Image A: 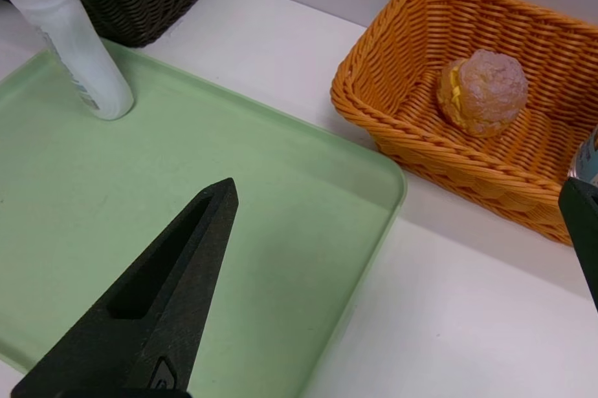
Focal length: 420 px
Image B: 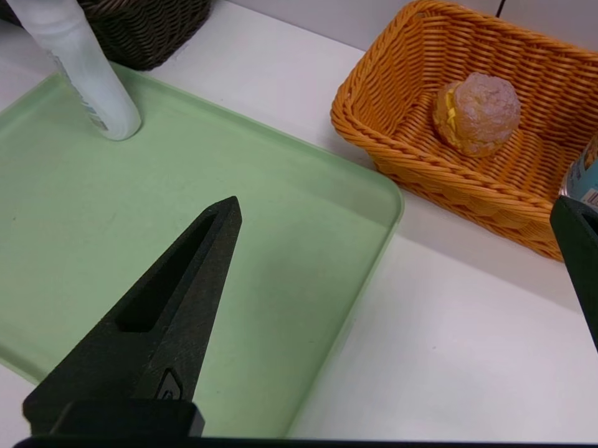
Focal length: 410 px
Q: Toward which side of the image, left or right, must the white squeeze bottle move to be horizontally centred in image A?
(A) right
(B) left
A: (A)
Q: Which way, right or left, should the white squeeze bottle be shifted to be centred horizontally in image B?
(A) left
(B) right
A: (B)
